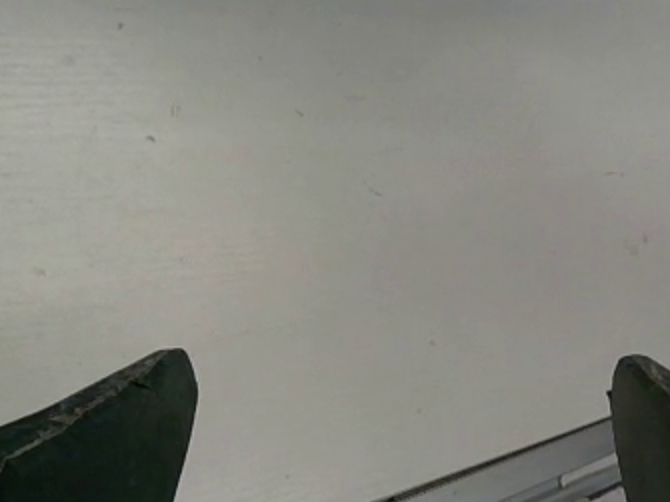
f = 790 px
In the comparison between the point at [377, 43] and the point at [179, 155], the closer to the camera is the point at [179, 155].
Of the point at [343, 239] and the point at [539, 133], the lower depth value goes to the point at [343, 239].
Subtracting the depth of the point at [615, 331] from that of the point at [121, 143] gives -12.6 centimeters.
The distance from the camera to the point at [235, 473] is 35.0 centimeters.
